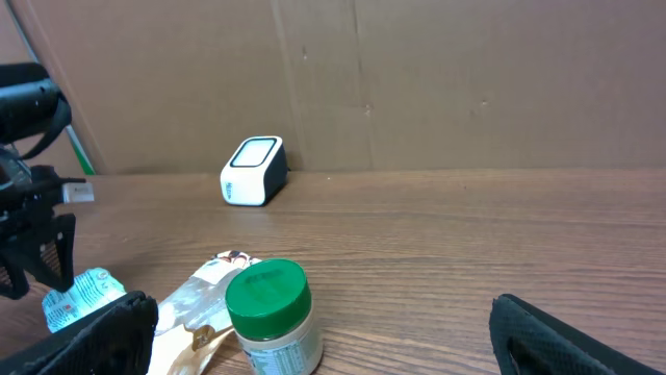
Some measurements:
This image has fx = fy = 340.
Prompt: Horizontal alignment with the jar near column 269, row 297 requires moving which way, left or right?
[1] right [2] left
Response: 2

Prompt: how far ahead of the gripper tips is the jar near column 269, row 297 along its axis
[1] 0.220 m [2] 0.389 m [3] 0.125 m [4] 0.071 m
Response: 3

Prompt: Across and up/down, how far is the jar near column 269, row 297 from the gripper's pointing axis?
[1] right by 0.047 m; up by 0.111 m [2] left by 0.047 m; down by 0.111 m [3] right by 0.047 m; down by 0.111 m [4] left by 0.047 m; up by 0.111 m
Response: 2

